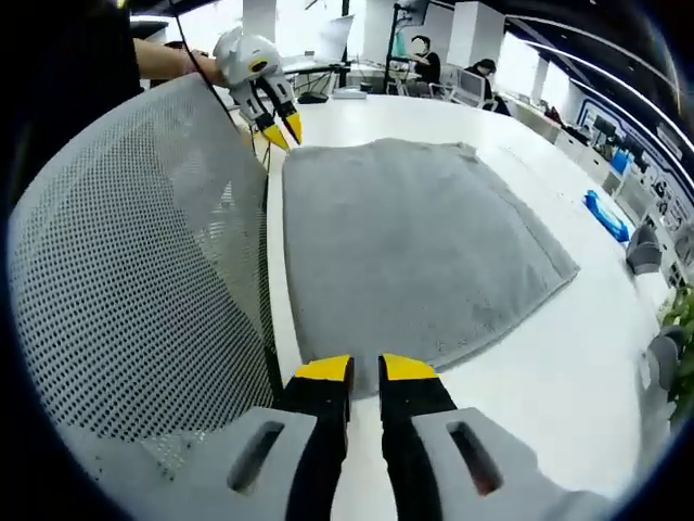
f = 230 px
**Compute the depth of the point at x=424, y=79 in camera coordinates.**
2090mm

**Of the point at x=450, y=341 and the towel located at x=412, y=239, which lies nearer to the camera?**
The point at x=450, y=341

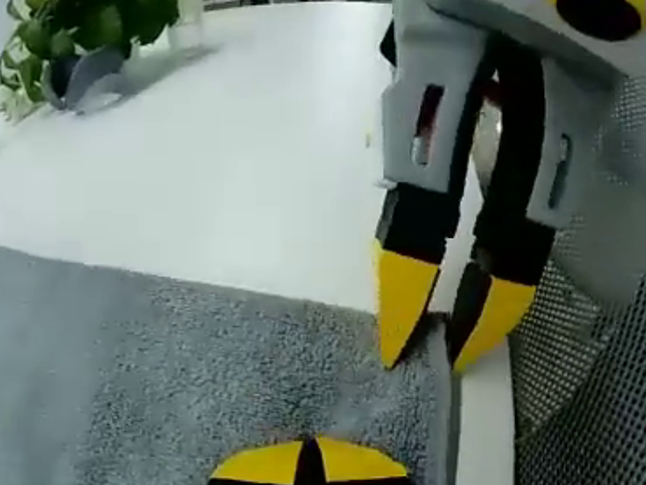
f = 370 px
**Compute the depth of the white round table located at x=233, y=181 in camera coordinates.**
253mm

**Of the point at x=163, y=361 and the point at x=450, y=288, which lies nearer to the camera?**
The point at x=163, y=361

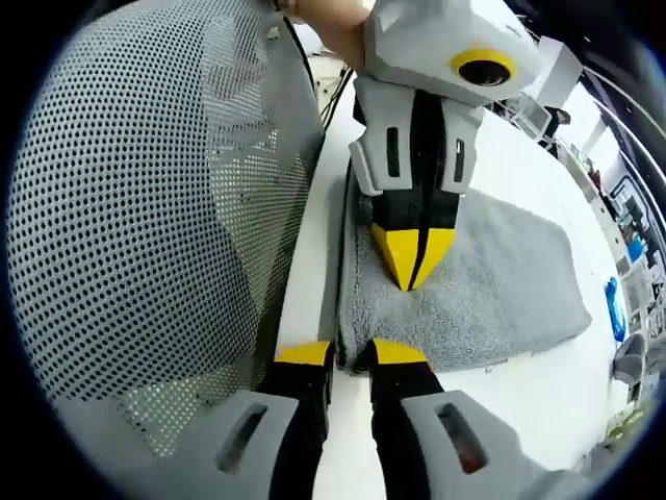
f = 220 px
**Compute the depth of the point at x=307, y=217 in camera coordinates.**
169mm

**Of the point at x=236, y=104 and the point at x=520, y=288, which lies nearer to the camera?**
The point at x=236, y=104

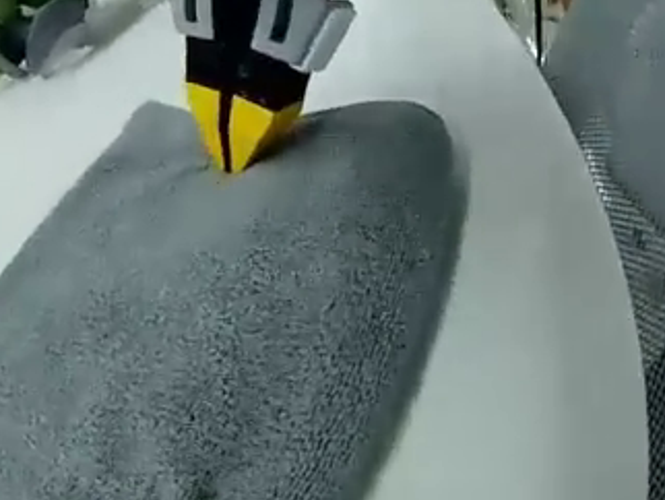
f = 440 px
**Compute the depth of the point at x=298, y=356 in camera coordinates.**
136mm

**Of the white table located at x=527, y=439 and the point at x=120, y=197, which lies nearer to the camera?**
The white table located at x=527, y=439

